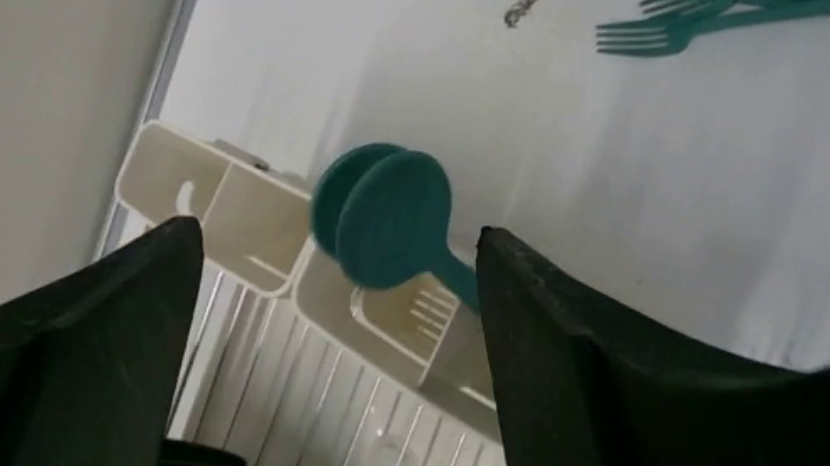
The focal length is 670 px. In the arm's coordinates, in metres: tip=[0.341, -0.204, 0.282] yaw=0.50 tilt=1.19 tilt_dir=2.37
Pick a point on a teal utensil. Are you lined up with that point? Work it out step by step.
Teal utensil: pixel (393, 219)
Where the gripper would land if lowered straight down: (641, 277)
Offset right in the image ≈ -0.023 m
Offset up in the image ≈ 0.012 m
Image right, in the arm's axes = (cos(yaw), sin(yaw)) = (cos(0.50), sin(0.50)) = (0.878, 0.479)
Image up, in the arm's axes = (-sin(yaw), cos(yaw)) = (-0.479, 0.878)
Move = offset right × image right + offset up × image up = -0.023 × (0.878, 0.479) + 0.012 × (-0.479, 0.878) = (-0.026, 0.000) m
Goal = tip + move = (0.341, -0.204) + (-0.026, 0.000) = (0.315, -0.204) m
Distance to move = √((-0.026)² + 0.000²) = 0.026 m
Lined up (within 0.02 m)? 0.026 ≥ 0.02, so no
